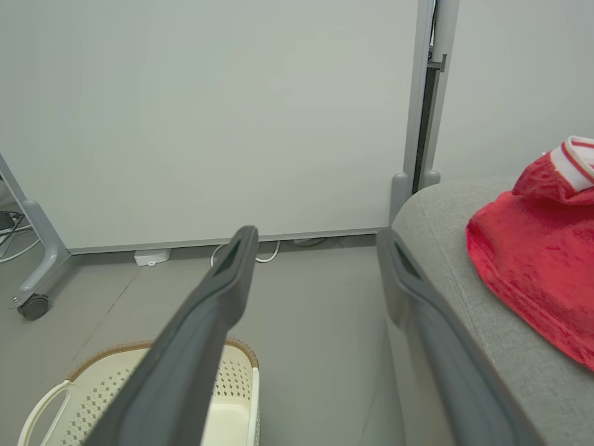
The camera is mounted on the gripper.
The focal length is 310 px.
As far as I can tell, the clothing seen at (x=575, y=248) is 223 millimetres from the camera.
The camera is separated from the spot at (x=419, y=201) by 451 millimetres.
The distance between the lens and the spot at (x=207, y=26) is 573 millimetres.
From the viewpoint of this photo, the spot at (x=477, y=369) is 57 millimetres away.
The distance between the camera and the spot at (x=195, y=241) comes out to 859 millimetres.
